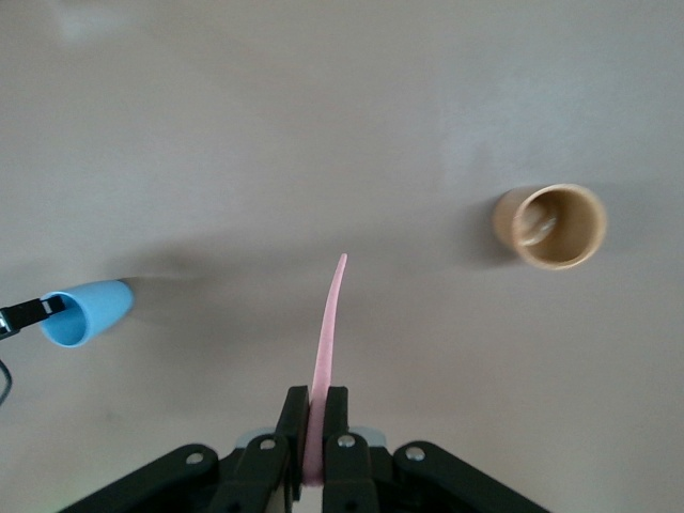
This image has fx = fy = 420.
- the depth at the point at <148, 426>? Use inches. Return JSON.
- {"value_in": 26.3}
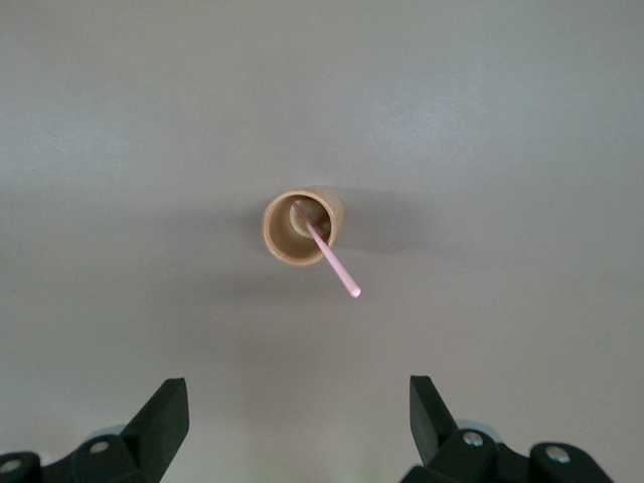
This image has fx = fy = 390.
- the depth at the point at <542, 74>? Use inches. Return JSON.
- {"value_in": 18.5}
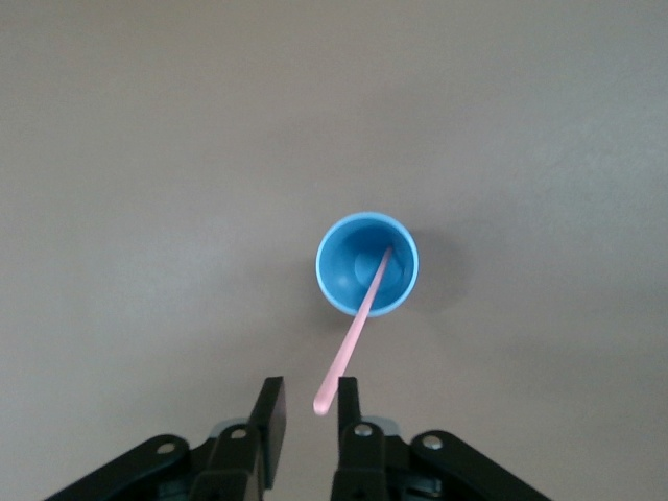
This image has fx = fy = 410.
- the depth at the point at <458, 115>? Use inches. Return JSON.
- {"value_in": 15.5}
